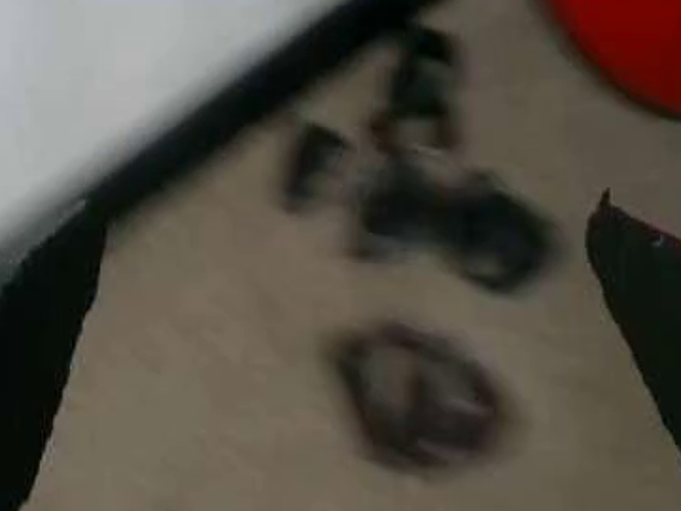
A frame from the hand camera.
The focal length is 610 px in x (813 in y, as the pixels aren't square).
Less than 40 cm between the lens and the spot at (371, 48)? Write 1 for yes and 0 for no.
0

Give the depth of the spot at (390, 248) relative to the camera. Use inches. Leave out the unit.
16.0

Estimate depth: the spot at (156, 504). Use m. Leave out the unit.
0.364

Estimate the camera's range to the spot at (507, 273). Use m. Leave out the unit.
0.388

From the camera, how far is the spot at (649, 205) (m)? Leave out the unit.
0.393

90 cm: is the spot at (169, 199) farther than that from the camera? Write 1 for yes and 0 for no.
0

